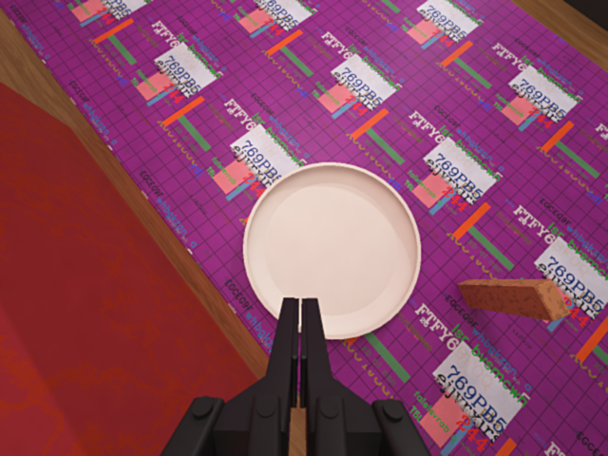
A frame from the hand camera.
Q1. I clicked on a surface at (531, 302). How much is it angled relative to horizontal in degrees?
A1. 90 deg

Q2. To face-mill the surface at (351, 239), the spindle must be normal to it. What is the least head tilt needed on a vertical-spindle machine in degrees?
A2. 0 deg

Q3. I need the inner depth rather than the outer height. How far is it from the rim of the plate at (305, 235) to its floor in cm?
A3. 1.1 cm

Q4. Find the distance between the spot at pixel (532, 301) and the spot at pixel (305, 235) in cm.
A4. 17.7 cm

